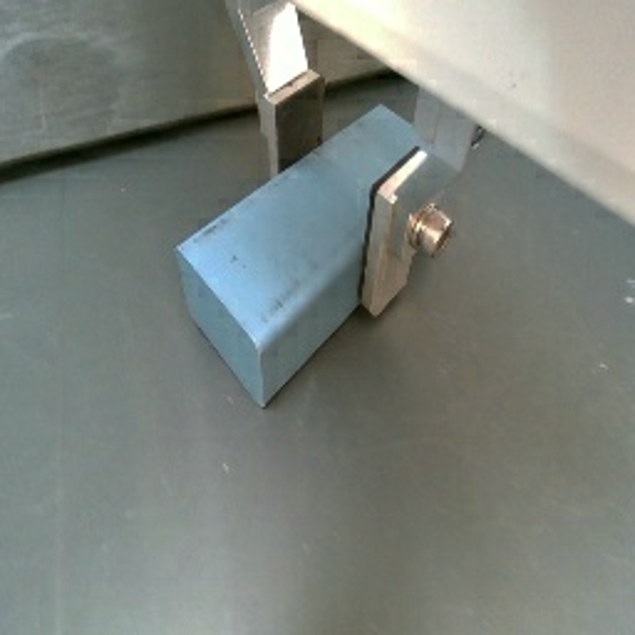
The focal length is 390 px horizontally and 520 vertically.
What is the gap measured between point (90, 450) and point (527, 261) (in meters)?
0.17

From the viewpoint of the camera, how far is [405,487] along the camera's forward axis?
0.11m

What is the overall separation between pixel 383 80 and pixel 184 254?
0.17 meters

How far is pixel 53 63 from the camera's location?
178 mm

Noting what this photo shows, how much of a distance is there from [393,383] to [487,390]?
0.03 m

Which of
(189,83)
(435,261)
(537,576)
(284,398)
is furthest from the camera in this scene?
(189,83)

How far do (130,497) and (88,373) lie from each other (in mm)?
39

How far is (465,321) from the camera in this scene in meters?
0.14

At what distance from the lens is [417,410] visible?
0.12 metres

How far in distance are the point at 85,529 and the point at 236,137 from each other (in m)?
0.15

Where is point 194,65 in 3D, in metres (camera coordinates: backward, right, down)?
(-0.196, -0.059, -0.097)

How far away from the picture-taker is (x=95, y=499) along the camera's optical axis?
4.20 inches

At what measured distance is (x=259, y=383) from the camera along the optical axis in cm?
11.8

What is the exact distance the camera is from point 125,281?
150mm

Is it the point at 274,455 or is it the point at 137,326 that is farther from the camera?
the point at 137,326

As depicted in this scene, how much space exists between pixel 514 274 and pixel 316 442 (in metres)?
0.10

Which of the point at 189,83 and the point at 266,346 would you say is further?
the point at 189,83

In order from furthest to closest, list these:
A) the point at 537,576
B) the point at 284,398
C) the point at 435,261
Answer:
the point at 435,261
the point at 284,398
the point at 537,576

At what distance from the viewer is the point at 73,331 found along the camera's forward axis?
0.449 feet

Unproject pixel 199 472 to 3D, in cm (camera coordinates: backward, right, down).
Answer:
(-11.1, -3.2, 3.3)

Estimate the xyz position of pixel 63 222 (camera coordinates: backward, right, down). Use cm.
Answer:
(-16.7, -10.7, -3.2)

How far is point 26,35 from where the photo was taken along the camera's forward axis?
17.5 centimetres
